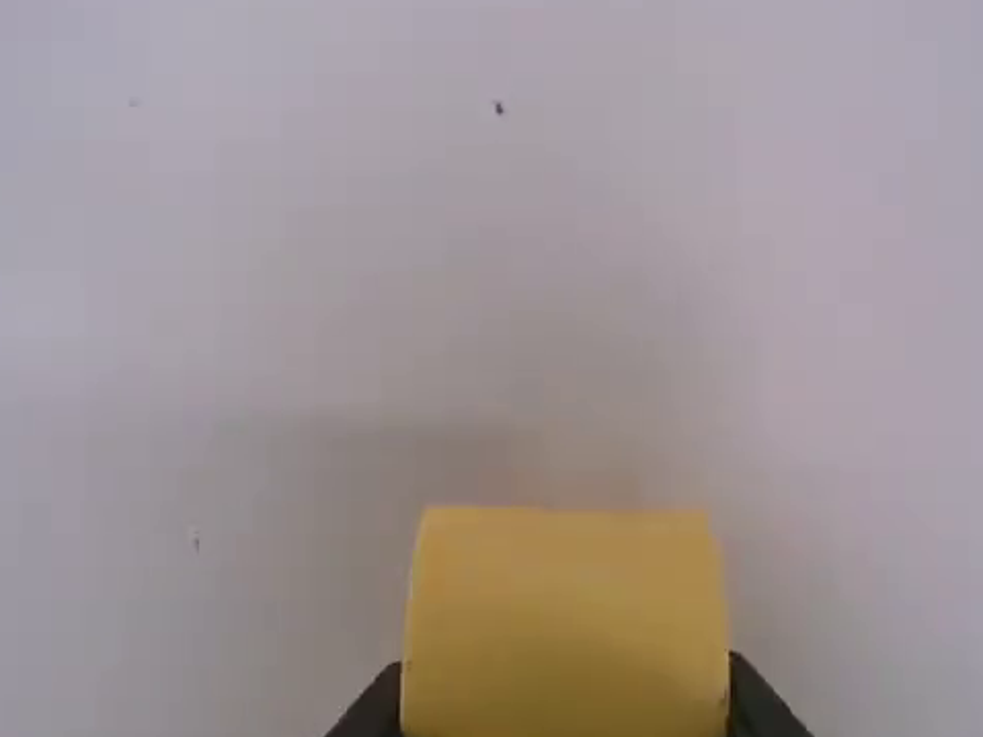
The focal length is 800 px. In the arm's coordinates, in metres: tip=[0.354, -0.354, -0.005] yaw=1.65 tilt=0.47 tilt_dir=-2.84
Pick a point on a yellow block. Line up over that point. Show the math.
Yellow block: pixel (565, 618)
Going straight down, the gripper lands at: (565, 701)
Error right in the image ≈ 0.001 m
Error up in the image ≈ 0.014 m
Image right, in the arm's axes = (cos(yaw), sin(yaw)) = (cos(1.65), sin(1.65)) = (-0.079, 0.997)
Image up, in the arm's axes = (-sin(yaw), cos(yaw)) = (-0.997, -0.079)
Move = error right * image right + error up * image up = 0.001 * (-0.079, 0.997) + 0.014 * (-0.997, -0.079) = (-0.014, 0.000) m
Target = tip + move = (0.354, -0.354) + (-0.014, 0.000) = (0.340, -0.354) m
Distance to move = sqrt((-0.014)^2 + 0.000^2) = 0.014 m
Lined up before moving (within 0.02 m)? 0.014 < 0.02, so yes
